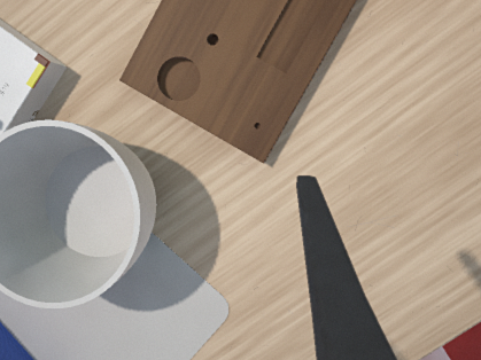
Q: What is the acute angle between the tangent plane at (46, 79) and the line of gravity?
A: 0 degrees
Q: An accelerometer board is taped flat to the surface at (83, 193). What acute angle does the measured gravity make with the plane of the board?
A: 90 degrees
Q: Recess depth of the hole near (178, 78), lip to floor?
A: 7 millimetres
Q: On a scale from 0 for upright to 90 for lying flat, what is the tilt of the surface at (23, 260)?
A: 10 degrees
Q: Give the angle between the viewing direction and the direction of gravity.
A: 10 degrees
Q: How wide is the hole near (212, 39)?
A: 8 millimetres
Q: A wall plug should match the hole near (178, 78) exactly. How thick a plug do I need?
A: 29 millimetres
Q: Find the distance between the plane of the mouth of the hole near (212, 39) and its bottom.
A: 8 millimetres
